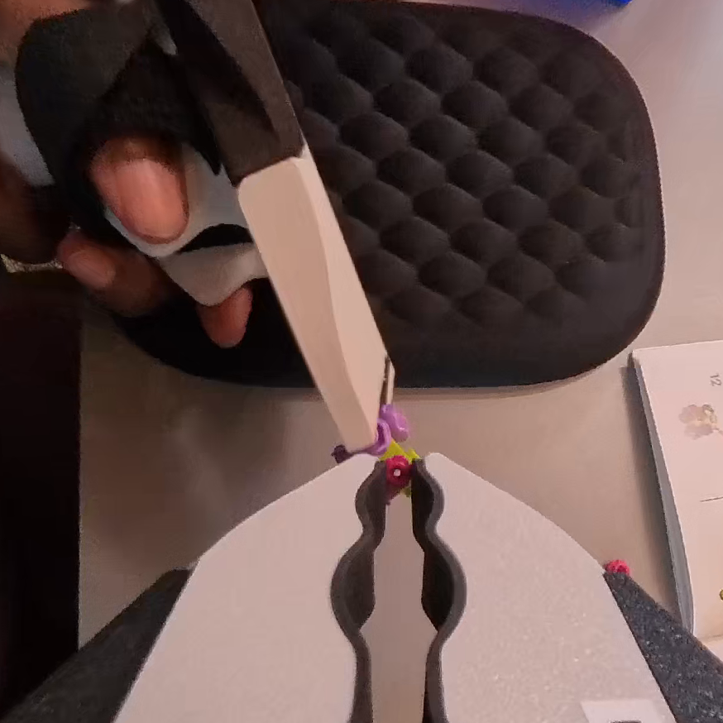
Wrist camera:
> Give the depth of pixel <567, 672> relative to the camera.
The camera is 7.1 centimetres from pixel <567, 672>.
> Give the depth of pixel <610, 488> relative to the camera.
The camera is 21.4 centimetres from pixel <610, 488>.
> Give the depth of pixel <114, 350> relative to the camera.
The camera is 21.8 centimetres from pixel <114, 350>.
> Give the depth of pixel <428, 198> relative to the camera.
The camera is 22.2 centimetres from pixel <428, 198>.
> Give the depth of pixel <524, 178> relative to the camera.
The camera is 22.8 centimetres from pixel <524, 178>.
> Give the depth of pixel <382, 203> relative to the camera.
The camera is 22.1 centimetres from pixel <382, 203>.
